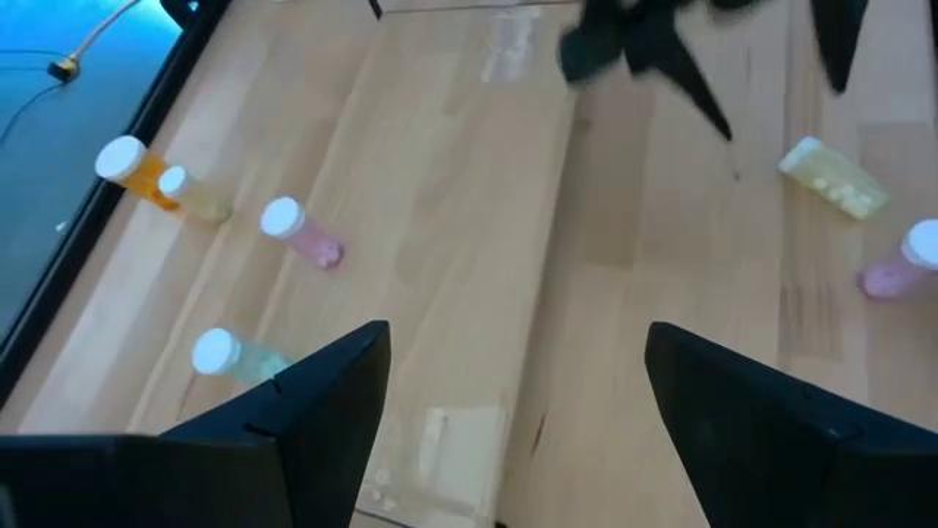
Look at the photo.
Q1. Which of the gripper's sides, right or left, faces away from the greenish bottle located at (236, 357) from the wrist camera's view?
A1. right

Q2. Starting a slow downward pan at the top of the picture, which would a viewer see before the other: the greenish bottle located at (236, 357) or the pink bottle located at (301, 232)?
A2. the pink bottle

